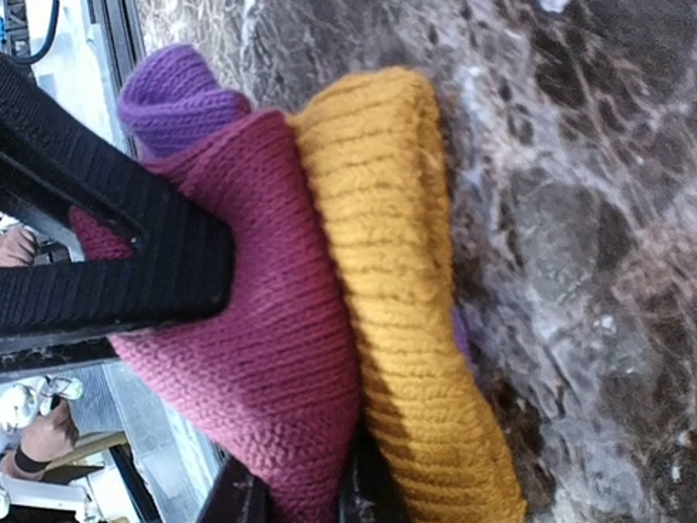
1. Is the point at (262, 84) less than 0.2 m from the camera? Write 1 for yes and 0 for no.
1
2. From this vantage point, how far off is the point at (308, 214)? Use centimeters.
The camera is 6.8 cm from the point at (308, 214).
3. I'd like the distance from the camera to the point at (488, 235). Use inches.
It's 2.5 in away.
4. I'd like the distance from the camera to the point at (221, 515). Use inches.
I'd say 2.1 in.
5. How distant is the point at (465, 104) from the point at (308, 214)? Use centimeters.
2.6 cm
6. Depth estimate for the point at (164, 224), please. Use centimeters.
Roughly 6.8 cm.
